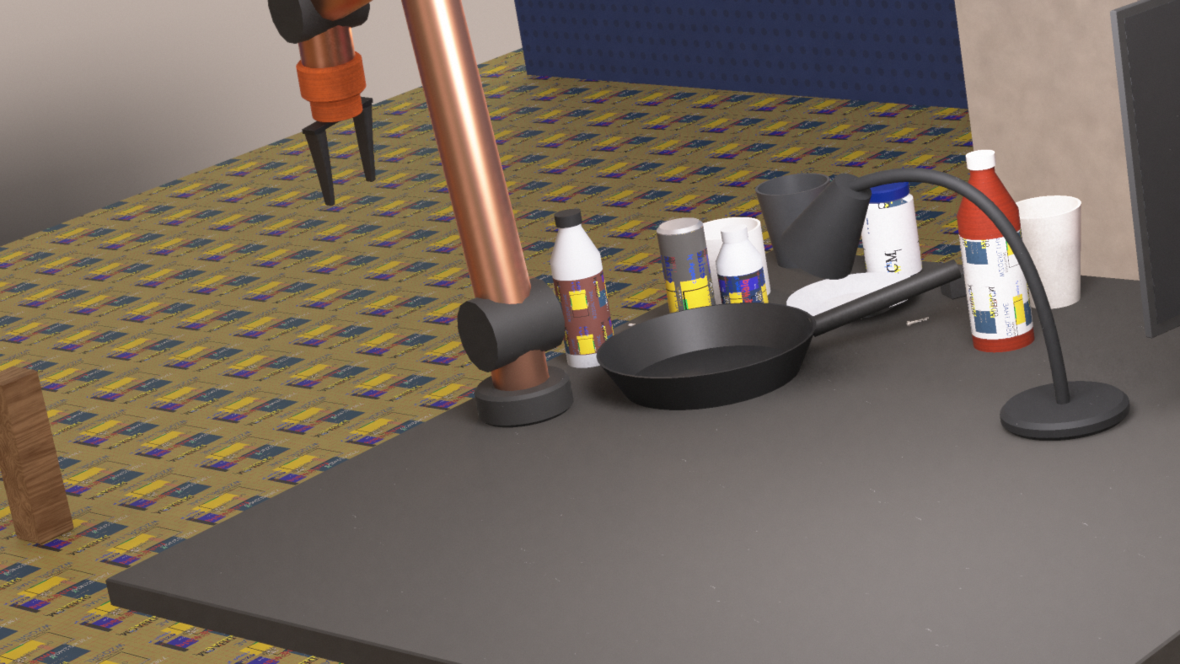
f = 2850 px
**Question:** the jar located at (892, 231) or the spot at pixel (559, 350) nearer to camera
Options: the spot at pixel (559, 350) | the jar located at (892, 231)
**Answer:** the jar located at (892, 231)

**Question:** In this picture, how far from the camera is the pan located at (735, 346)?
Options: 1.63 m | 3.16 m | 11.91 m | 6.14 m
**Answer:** 3.16 m

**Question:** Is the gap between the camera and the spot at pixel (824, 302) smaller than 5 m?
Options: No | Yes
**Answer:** Yes

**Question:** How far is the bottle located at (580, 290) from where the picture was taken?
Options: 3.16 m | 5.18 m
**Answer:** 3.16 m

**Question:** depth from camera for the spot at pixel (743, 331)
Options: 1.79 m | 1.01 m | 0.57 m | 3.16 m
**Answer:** 3.16 m

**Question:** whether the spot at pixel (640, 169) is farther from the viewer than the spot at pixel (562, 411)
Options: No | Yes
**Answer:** Yes

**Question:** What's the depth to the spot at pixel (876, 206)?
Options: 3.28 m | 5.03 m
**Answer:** 3.28 m

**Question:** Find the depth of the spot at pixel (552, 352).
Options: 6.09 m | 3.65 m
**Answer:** 6.09 m

